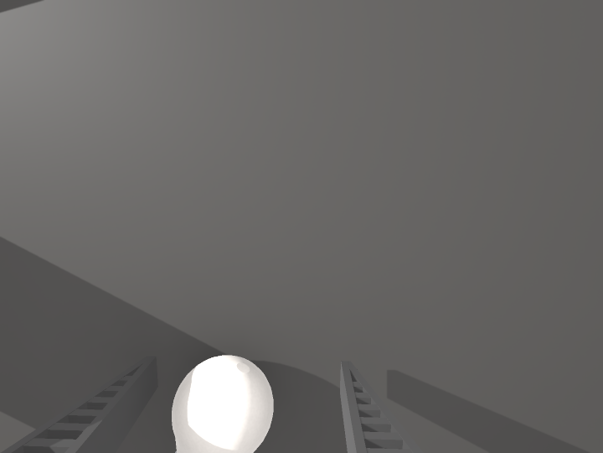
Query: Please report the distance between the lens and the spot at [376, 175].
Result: 4.7 inches
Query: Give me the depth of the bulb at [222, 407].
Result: 4.1 inches
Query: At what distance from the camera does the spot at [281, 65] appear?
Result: 4.4 inches
